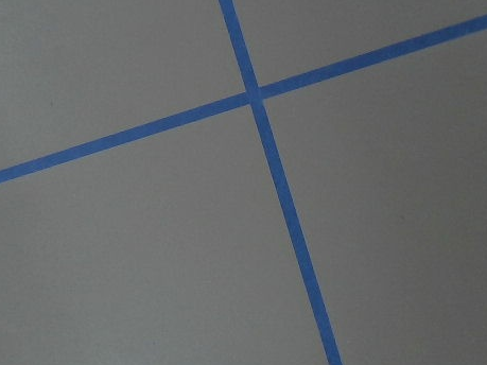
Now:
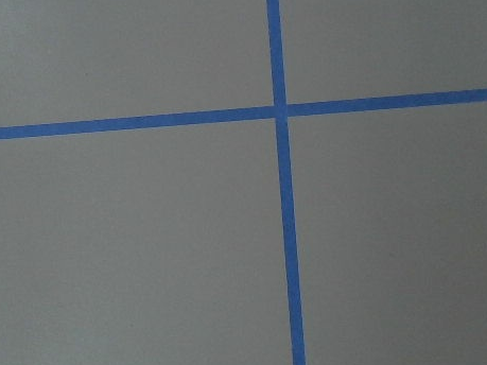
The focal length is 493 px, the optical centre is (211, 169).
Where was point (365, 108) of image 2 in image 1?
[340, 72]
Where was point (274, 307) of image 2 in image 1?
[292, 296]
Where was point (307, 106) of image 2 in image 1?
[280, 84]
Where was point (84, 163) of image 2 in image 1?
[70, 194]
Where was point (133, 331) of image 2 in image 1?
[157, 349]
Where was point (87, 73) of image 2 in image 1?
[52, 103]
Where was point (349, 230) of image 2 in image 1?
[352, 202]
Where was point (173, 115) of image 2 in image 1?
[146, 124]
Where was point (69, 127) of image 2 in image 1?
[47, 161]
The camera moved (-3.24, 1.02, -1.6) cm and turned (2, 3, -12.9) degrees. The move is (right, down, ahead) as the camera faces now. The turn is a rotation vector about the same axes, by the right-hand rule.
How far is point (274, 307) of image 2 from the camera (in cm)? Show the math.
In image 1: (292, 296)
Lens distortion: small
With the camera's turn undone = (292, 296) rotated by (-2, -3, 12.9) degrees = (234, 326)
Disparity in x = 234 - 274 = -40 px
Pixels from centre = 234 - 211 = 23 px
Depth = (focal length * move right - pixels from centre * move ahead) / disparity = (493 * (-3.24) - 23 * (-1.6)) / (-40) = (-1597.32 - (-36.8)) / (-40) = -1560.52 / (-40) = 39.0 cm
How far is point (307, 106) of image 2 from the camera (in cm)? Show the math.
In image 1: (280, 84)
Lens distortion: small
With the camera's turn undone = (280, 84) rotated by (-2, -3, 12.9) degrees = (269, 116)
Disparity in x = 269 - 307 = -38 px
Pixels from centre = 269 - 211 = 58 px
Depth = (focal length * move right - pixels from centre * move ahead) / disparity = (493 * (-3.24) - 58 * (-1.6)) / (-38) = (-1597.32 - (-92.8)) / (-38) = -1504.52 / (-38) = 39.6 cm
